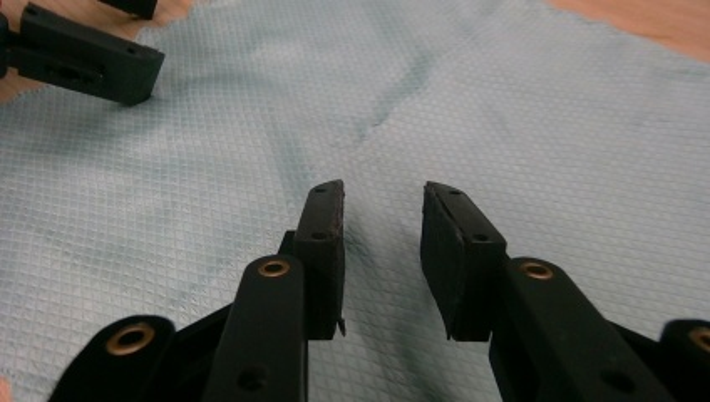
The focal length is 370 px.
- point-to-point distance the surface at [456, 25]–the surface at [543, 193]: 9 centimetres
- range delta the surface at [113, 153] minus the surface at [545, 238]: 2 centimetres
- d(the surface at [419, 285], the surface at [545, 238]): 4 centimetres
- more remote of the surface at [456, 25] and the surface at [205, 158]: The surface at [456, 25]
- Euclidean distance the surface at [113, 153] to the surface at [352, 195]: 9 centimetres
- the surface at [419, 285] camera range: 11 centimetres
